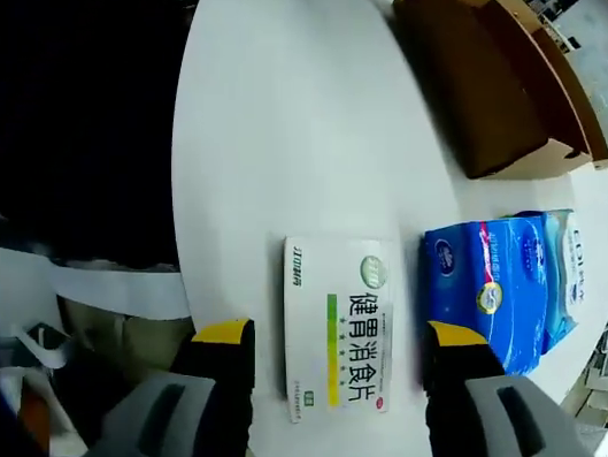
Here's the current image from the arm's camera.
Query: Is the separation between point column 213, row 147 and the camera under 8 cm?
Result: No
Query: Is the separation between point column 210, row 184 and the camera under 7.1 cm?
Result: No
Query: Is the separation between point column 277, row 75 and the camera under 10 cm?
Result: No
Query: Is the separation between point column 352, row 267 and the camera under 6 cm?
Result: No
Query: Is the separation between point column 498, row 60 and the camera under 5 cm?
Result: No
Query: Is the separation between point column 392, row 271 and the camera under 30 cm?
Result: Yes
